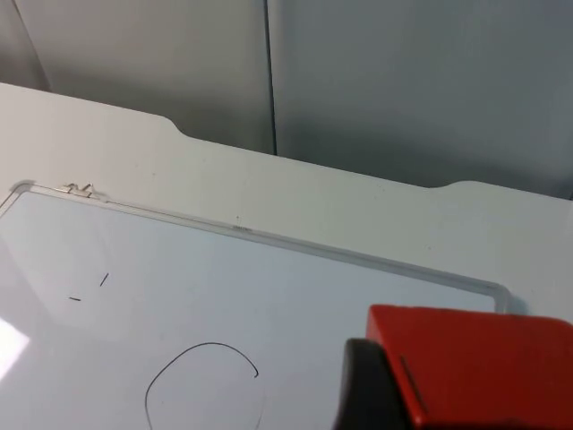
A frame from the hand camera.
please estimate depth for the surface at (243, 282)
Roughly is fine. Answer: 58 cm
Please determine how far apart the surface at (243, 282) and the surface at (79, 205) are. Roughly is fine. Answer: 24 cm
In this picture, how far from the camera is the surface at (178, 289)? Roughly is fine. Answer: 57 cm
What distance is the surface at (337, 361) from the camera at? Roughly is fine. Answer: 52 cm
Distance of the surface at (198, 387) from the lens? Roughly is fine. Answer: 50 cm
